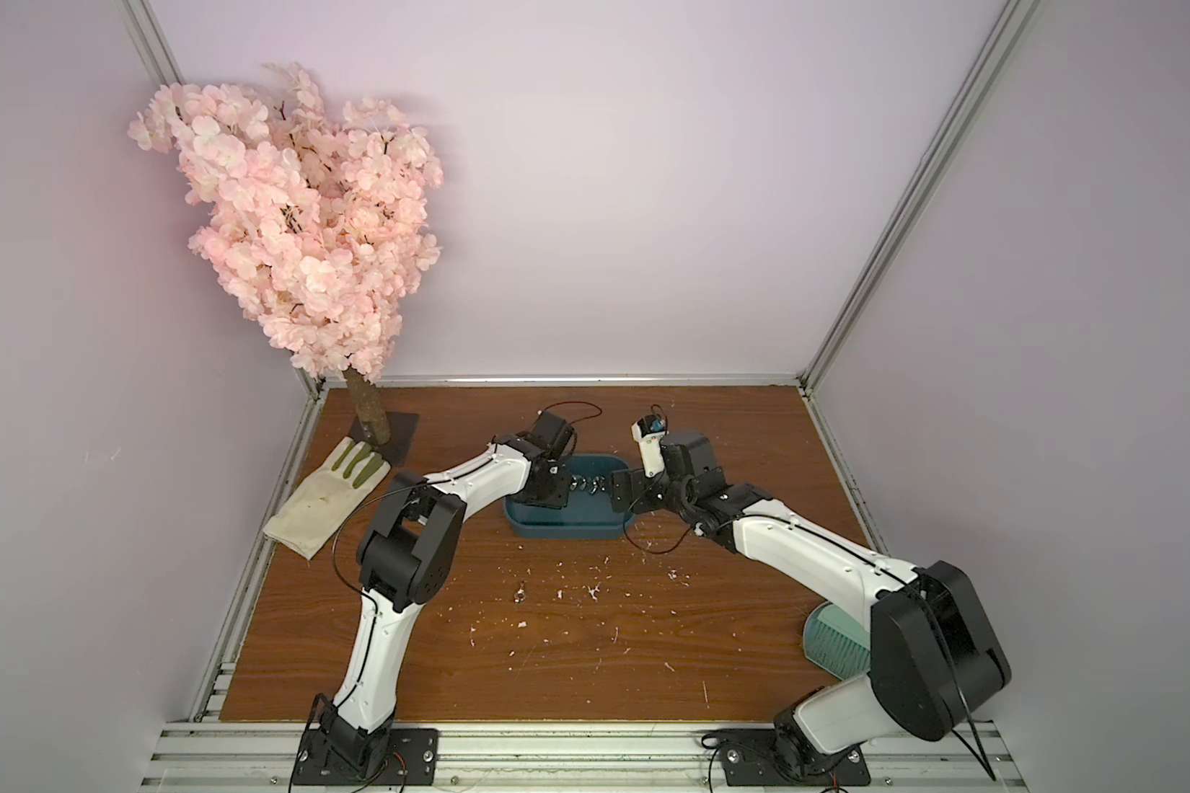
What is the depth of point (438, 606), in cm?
89.7
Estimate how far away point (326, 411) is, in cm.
120.0
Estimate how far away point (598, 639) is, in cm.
85.6
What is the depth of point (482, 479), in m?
0.652
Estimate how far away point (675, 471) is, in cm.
69.7
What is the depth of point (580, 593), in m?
0.910
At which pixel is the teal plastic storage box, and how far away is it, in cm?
(588, 475), 104.5 cm
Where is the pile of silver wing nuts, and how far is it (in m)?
(590, 484), 1.043 m
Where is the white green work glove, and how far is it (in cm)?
(337, 489), 104.7 cm
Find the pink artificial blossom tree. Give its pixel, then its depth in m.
(314, 226), 0.684 m
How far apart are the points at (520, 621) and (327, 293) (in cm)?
59.0
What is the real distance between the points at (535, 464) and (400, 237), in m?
0.375
